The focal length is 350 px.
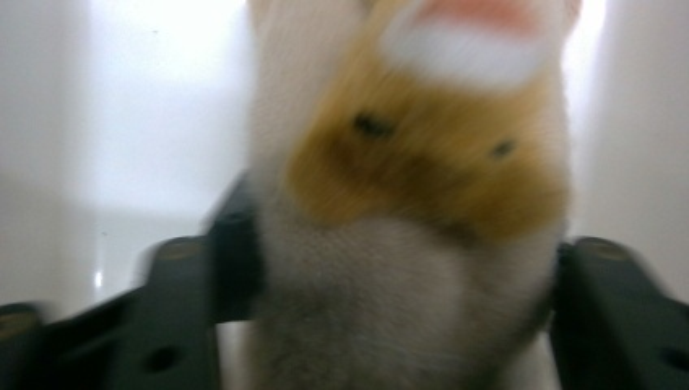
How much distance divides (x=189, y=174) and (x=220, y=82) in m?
0.033

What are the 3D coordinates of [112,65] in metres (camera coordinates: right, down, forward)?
(-0.073, -0.041, 0.110)

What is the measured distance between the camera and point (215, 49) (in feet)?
0.377

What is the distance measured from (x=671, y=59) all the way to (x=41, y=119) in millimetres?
237

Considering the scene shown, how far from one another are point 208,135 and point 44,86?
0.049 metres

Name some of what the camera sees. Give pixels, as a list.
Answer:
- blurred toy (423,163)

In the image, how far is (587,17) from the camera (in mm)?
138

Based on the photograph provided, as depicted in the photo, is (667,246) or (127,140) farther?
(667,246)

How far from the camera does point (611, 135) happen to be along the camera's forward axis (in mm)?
147

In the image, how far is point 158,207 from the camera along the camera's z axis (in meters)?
0.118

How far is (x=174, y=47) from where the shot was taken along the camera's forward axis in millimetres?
113

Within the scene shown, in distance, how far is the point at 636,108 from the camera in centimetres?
14.7

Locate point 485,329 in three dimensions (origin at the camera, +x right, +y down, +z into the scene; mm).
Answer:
(28, 26, 70)

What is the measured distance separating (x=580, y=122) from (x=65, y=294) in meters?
0.201

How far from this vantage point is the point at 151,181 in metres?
0.116

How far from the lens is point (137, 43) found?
4.35 inches

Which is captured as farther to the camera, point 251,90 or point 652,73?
point 652,73
